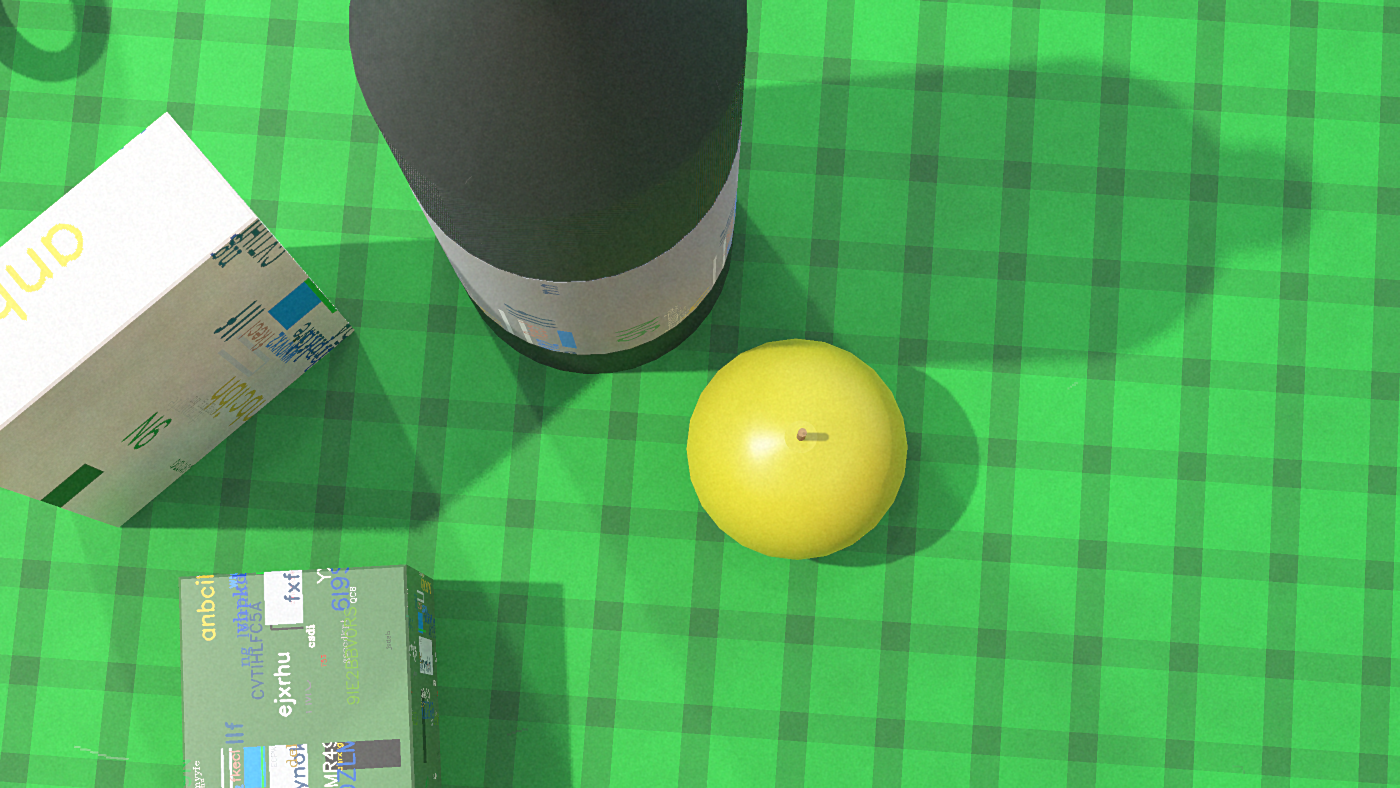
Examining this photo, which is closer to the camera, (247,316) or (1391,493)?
(247,316)

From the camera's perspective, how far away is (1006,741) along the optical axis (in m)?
0.728

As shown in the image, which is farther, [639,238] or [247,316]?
[247,316]

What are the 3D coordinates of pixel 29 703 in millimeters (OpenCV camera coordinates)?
(-207, 96, 729)

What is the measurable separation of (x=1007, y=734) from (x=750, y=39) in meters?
0.235

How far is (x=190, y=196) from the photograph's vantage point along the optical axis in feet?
1.904

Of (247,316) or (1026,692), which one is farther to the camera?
(1026,692)

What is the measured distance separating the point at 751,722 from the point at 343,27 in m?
0.257

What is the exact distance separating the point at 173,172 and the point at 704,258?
0.483ft

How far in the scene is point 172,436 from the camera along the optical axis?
692 mm

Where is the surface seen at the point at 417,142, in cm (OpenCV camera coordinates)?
(-6.1, -5.4, 50.8)

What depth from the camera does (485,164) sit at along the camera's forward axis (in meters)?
0.503

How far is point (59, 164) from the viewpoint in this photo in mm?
753

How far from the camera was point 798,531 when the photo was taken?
68.7cm

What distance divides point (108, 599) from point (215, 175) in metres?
0.203

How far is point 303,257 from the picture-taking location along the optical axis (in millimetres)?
749

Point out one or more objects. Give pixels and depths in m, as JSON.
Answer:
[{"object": "box", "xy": [144, 329], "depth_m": 0.589}]

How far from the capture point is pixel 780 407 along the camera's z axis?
682mm
